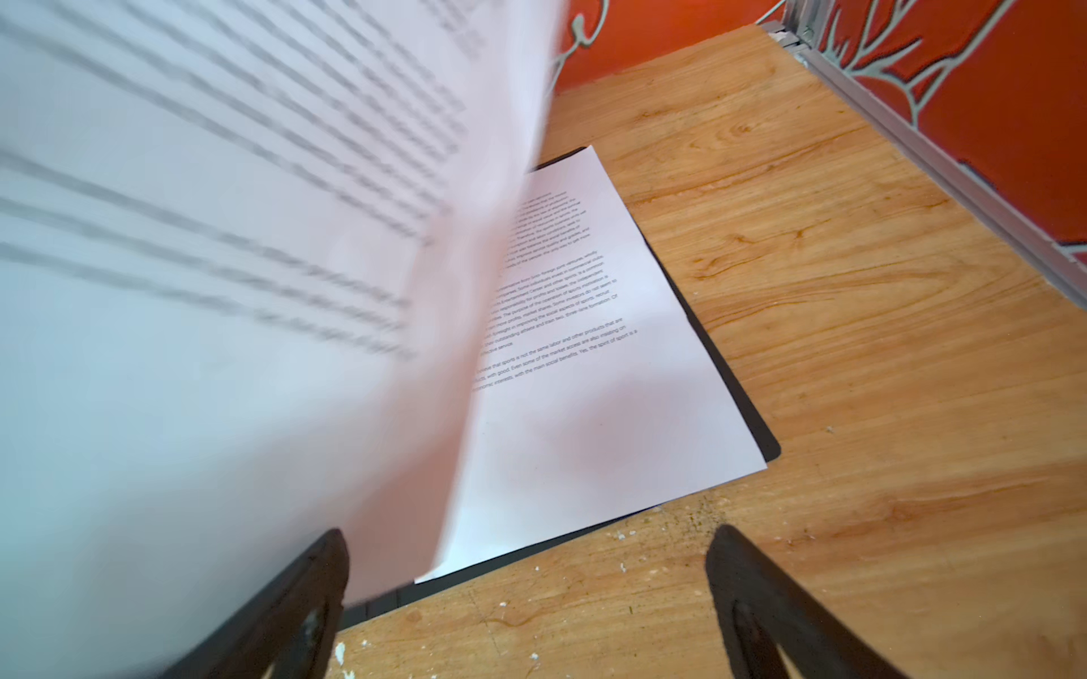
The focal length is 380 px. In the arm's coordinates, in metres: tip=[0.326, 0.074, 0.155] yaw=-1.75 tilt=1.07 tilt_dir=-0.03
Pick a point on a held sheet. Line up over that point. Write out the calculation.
Held sheet: pixel (235, 235)
Going straight down, the gripper lands at: (595, 572)
Error right in the picture ≈ -0.049 m
Error up in the picture ≈ 0.054 m
Picture right, in the arm's axes = (cos(yaw), sin(yaw)) = (cos(-1.75), sin(-1.75)) = (-0.178, -0.984)
Picture up, in the arm's axes = (-sin(yaw), cos(yaw)) = (0.984, -0.178)
Move = error right × picture right + error up × picture up = -0.049 × (-0.178, -0.984) + 0.054 × (0.984, -0.178) = (0.062, 0.039) m
Goal = tip + move = (0.326, 0.074) + (0.062, 0.039) = (0.388, 0.113) m
Length of the move = √(0.062² + 0.039²) = 0.073 m
Lined up before moving (within 0.02 m)? 0.073 ≥ 0.02, so no
